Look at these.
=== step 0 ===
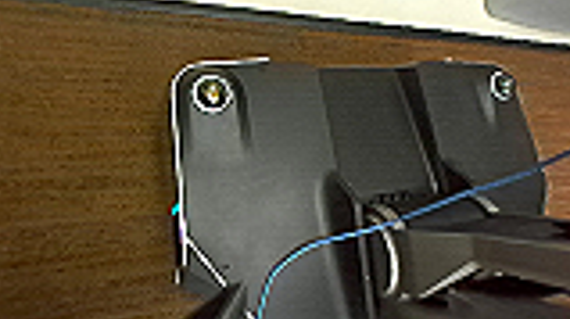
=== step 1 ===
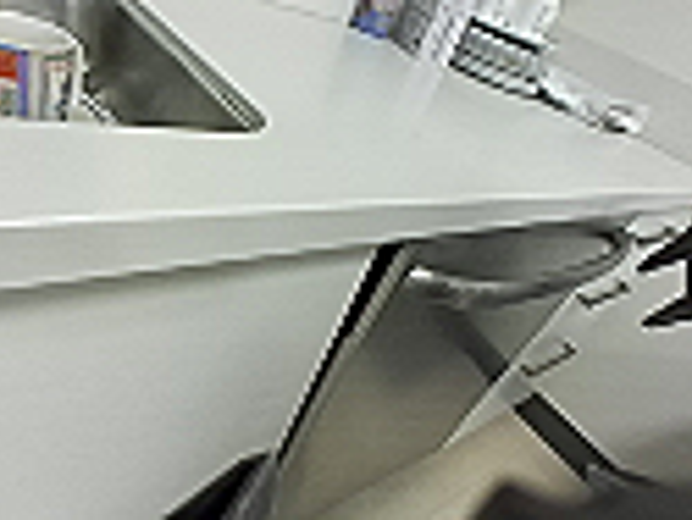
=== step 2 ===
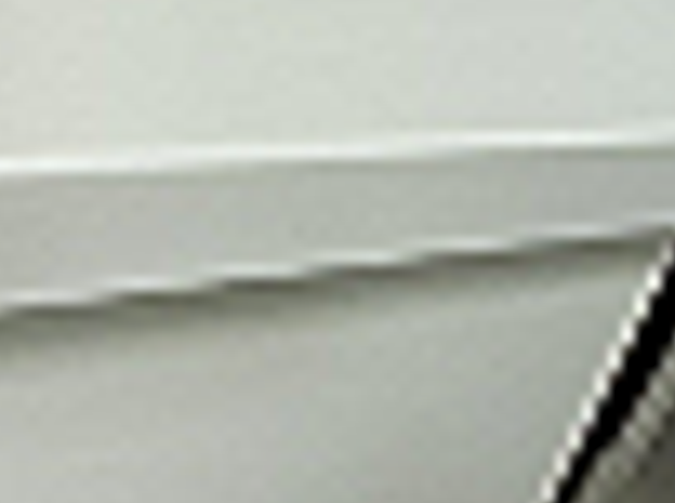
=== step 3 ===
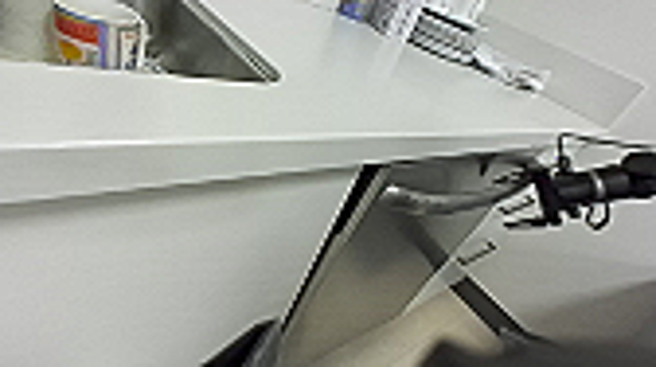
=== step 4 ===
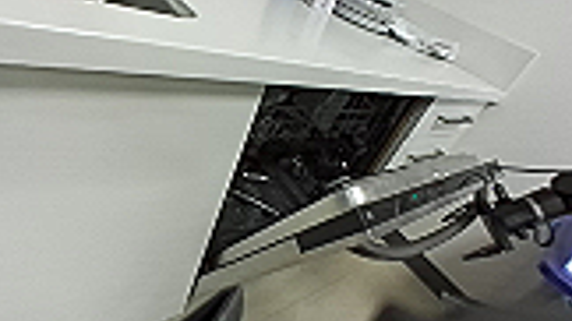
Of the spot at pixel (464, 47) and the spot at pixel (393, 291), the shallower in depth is the spot at pixel (464, 47).
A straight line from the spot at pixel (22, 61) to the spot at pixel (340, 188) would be 0.418 metres long.
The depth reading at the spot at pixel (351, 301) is 1.321 metres.
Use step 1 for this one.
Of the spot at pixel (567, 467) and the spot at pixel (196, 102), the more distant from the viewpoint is the spot at pixel (567, 467).
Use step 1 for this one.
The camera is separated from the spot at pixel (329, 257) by 0.436 metres.
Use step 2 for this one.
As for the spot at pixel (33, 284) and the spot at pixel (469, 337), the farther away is the spot at pixel (469, 337).
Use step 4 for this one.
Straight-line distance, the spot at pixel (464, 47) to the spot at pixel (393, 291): 1.080 metres.
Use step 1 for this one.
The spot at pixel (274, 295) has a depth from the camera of 0.429 metres.
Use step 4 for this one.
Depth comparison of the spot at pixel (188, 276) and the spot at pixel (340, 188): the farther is the spot at pixel (188, 276).
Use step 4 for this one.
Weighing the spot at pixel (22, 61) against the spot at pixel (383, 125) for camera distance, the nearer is the spot at pixel (22, 61).
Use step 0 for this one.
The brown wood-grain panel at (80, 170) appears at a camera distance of 0.650 metres.
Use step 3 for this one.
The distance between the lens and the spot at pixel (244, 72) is 0.454 metres.
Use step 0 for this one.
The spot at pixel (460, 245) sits 0.318 metres from the camera.
